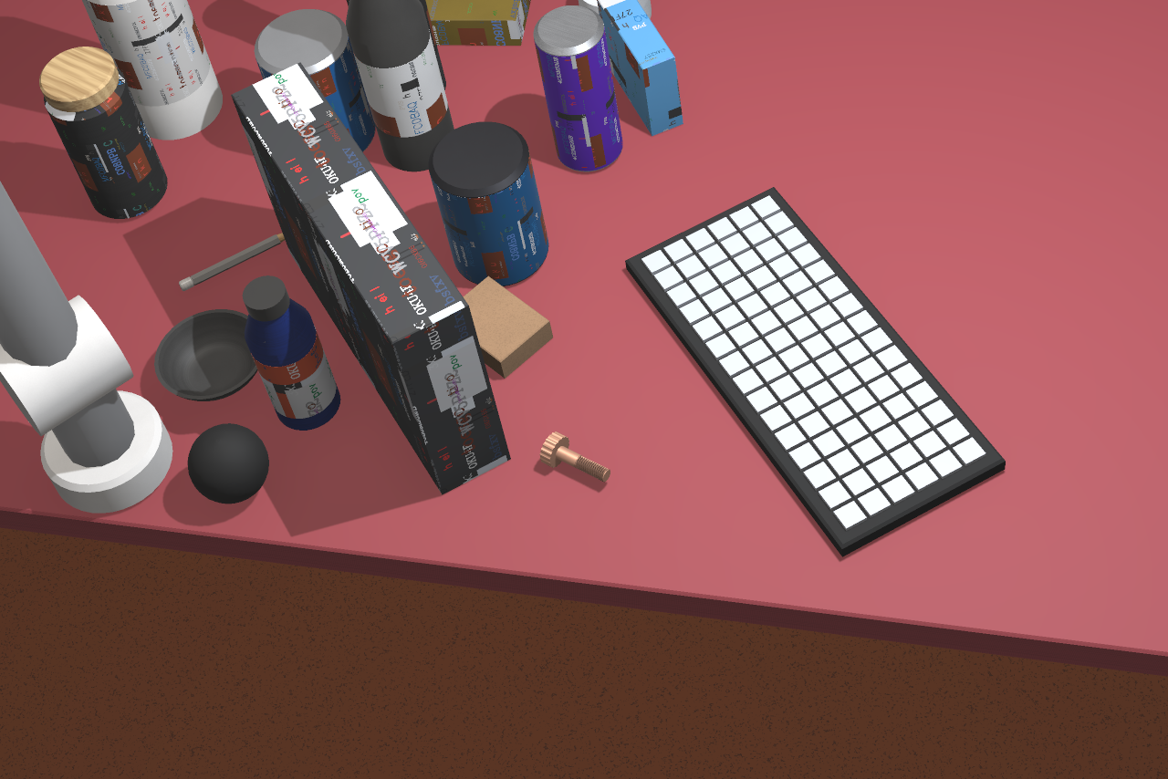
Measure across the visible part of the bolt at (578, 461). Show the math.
Actual size ≈ 5.2 cm
Endpoints: (543, 443), (609, 477)
Apparent size = √((609 - 543)² + (477 - 443)²) = 74 px
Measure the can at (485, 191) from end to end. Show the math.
Actual size ≈ 12.5 cm
Endpoints: (470, 123), (506, 284)
Apparent size = √((506 - 470)² + (284 - 123)²) = 165 px
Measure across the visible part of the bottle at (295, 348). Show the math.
Actual size ≈ 4.8 cm
Endpoints: (255, 364), (319, 340)
Apparent size = √((319 - 255)² + (364 - 340)²) = 68 px
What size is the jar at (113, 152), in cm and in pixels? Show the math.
Actual size ≈ 14.3 cm
Endpoints: (65, 51), (142, 213)
Apparent size = √((142 - 65)² + (213 - 51)²) = 179 px
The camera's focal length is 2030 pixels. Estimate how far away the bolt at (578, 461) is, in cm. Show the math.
Depth = focal length · actual size / apparent size = 2030 · 5.2 / 74 = 142.6 cm
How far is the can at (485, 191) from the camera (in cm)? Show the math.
Depth = focal length · actual size / apparent size = 2030 · 12.5 / 165 = 153.8 cm
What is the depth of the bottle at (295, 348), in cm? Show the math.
Depth = focal length · actual size / apparent size = 2030 · 4.8 / 68 = 143.3 cm
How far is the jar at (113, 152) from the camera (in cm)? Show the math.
Depth = focal length · actual size / apparent size = 2030 · 14.3 / 179 = 162.2 cm
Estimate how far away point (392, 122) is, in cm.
157.8
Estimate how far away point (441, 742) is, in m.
2.165
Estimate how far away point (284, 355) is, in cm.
141.0
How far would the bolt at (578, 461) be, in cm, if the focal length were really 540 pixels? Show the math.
Depth = focal length · actual size / apparent size = 540 · 5.2 / 74 = 37.9 cm
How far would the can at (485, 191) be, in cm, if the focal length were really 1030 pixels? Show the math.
Depth = focal length · actual size / apparent size = 1030 · 12.5 / 165 = 78.0 cm
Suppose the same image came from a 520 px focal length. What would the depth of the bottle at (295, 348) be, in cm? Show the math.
Depth = focal length · actual size / apparent size = 520 · 4.8 / 68 = 36.7 cm
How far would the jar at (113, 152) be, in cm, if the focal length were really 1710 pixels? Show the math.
Depth = focal length · actual size / apparent size = 1710 · 14.3 / 179 = 136.6 cm
